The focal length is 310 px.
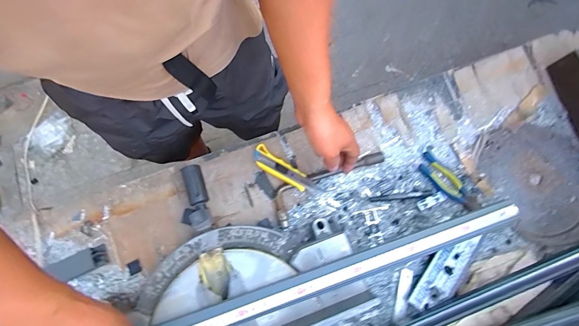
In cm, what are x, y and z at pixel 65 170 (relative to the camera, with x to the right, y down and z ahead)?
(-99.7, 3.5, 137.3)

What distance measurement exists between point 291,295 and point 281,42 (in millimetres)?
390

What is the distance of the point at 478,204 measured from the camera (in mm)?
653

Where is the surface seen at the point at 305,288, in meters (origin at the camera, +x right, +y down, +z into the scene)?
(0.026, 0.208, 0.509)

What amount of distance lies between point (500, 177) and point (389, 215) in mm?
272

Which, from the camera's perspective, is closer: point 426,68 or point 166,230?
point 166,230

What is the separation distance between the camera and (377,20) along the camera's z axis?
5.322 ft

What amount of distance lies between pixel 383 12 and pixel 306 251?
150.1cm

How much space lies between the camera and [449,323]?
0.573 meters

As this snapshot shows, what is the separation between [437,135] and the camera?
689 mm

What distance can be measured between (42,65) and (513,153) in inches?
33.11

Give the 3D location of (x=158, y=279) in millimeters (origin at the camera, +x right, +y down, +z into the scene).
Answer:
(-235, 209, 553)

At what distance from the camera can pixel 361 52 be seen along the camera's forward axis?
160.5 centimetres

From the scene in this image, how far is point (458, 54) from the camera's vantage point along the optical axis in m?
1.421

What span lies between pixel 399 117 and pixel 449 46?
1009 millimetres

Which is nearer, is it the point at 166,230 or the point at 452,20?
the point at 166,230

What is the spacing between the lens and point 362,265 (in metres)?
0.525

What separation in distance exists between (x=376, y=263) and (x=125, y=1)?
1.620 ft

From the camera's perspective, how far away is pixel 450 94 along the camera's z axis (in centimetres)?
69.3

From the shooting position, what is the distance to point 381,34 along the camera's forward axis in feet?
5.226

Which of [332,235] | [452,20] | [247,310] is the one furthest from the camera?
[452,20]

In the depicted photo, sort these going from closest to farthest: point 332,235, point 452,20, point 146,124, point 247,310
point 247,310 < point 332,235 < point 146,124 < point 452,20
